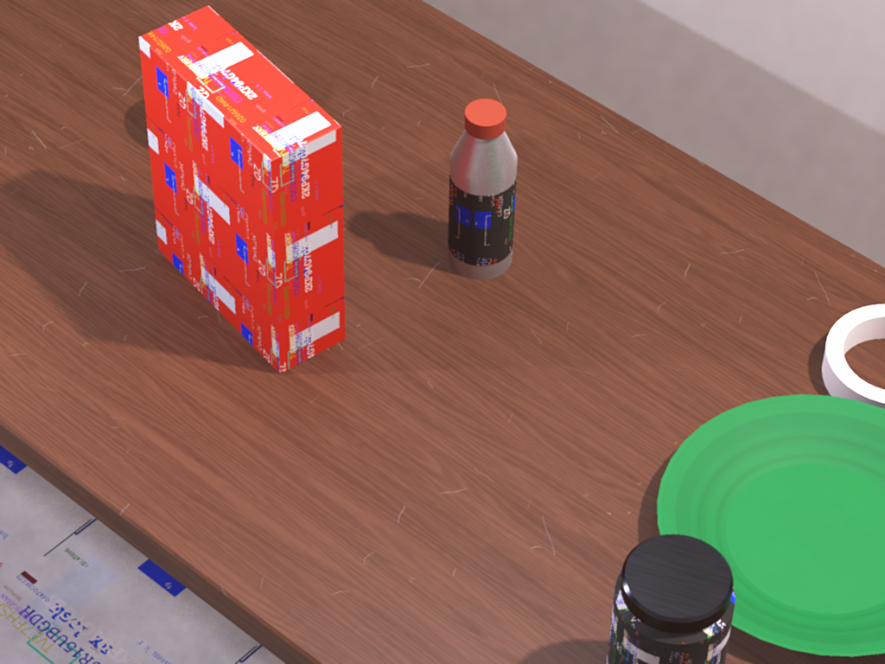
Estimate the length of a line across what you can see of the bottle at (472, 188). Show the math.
True span ≈ 4.9 cm
Edges: (449, 187), (515, 190)
Span in the image = sqrt((515 - 449)^2 + (190 - 187)^2) = 66 px
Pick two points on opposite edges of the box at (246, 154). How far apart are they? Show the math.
True span ≈ 24.3 cm
Edges: (235, 30), (266, 359)
Span in the image = sqrt((266 - 235)^2 + (359 - 30)^2) = 330 px
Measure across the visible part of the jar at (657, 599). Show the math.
True span ≈ 7.5 cm
Edges: (614, 599), (734, 599)
Span in the image = 734 - 614 = 120 px
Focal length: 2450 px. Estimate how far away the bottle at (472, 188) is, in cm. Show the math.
Distance from the camera = focal length * true span / span in the image = 2450 * 4.9 / 66 = 181.9 cm
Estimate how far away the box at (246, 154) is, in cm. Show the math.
Distance from the camera = focal length * true span / span in the image = 2450 * 24.3 / 330 = 180.4 cm
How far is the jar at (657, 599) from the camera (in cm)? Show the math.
Distance from the camera = focal length * true span / span in the image = 2450 * 7.5 / 120 = 153.1 cm
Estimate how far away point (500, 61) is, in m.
2.042
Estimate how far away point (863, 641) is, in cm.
161.4
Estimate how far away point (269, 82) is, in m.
1.696
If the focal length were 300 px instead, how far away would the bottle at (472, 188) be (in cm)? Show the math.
Distance from the camera = focal length * true span / span in the image = 300 * 4.9 / 66 = 22.3 cm
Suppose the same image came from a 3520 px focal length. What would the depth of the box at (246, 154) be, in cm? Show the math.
Distance from the camera = focal length * true span / span in the image = 3520 * 24.3 / 330 = 259.2 cm
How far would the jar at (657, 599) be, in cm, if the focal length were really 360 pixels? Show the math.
Distance from the camera = focal length * true span / span in the image = 360 * 7.5 / 120 = 22.5 cm
